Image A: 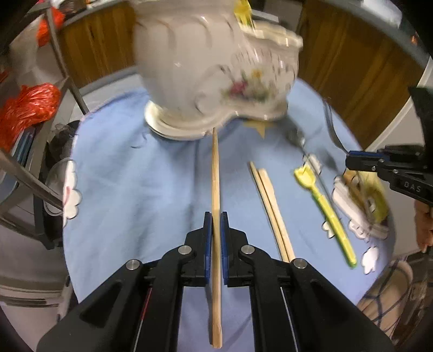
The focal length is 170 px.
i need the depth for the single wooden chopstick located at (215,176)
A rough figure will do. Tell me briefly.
Maybe 146 mm.

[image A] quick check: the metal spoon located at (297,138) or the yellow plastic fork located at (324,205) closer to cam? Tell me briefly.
That's the yellow plastic fork.

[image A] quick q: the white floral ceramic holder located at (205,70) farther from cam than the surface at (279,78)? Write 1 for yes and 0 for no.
0

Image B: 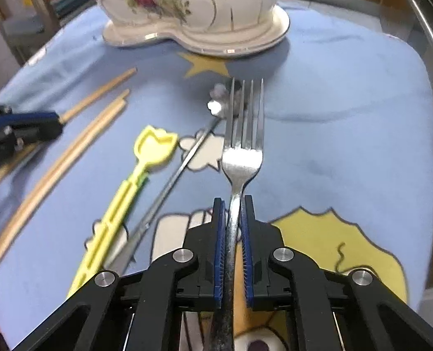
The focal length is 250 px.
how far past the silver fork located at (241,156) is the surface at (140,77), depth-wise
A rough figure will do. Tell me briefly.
About 50 mm.

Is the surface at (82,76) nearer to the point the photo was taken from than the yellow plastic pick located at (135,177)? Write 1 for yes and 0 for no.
0

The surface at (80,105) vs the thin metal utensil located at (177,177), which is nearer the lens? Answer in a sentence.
The thin metal utensil located at (177,177) is closer to the camera.

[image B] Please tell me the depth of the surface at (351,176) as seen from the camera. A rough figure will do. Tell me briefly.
128 mm or so.

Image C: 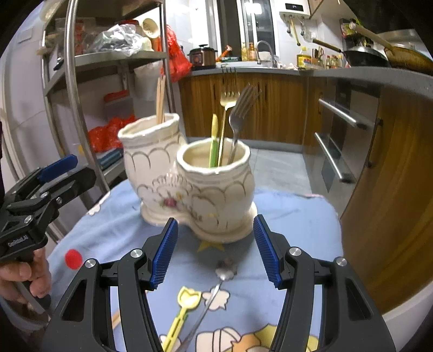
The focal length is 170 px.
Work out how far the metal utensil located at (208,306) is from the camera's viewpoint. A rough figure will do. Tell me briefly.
143 mm.

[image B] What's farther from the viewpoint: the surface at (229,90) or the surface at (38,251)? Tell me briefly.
The more distant is the surface at (229,90).

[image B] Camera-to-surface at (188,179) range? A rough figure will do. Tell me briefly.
142 mm, roughly.

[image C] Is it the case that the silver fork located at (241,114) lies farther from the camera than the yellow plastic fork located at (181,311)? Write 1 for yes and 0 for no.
1

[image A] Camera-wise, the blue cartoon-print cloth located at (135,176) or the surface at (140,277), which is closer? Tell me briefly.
The surface at (140,277) is nearer the lens.

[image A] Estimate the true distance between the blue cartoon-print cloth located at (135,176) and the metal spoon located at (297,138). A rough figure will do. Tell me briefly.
That's roughly 200 mm.

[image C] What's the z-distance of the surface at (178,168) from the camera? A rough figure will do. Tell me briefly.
Looks like 178 mm.

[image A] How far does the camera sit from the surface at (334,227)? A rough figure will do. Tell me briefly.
138 mm, roughly.

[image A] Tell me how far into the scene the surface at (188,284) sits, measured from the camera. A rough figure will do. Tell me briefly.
Its depth is about 66 mm.

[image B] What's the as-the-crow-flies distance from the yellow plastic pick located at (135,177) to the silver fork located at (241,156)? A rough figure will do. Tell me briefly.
61 mm or so.

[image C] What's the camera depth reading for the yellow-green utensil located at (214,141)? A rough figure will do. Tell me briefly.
The yellow-green utensil located at (214,141) sits about 203 mm away.

